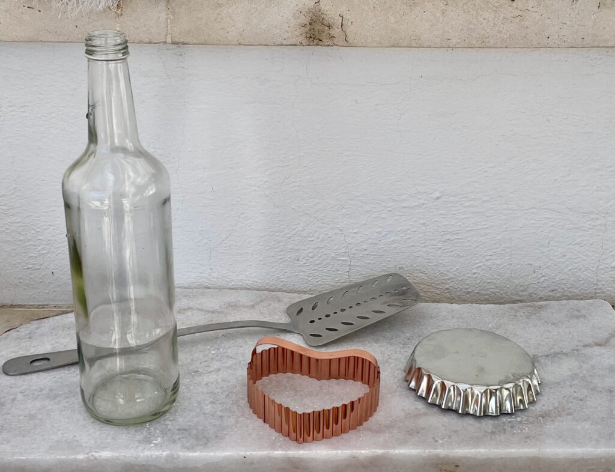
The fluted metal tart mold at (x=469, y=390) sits 32.9 inches from the camera.
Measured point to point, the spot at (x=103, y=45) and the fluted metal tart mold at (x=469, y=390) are 14.7 inches apart.
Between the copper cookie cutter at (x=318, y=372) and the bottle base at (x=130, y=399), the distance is 5.9 inches.
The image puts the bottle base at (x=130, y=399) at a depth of 32.9 inches.
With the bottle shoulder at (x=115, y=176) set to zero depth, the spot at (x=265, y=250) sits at 8.6 inches.
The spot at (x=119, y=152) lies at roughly 31.5 inches from the camera.
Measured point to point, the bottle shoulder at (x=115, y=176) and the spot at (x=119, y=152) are 0.8 inches apart.
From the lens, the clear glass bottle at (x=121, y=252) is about 32.7 inches away.
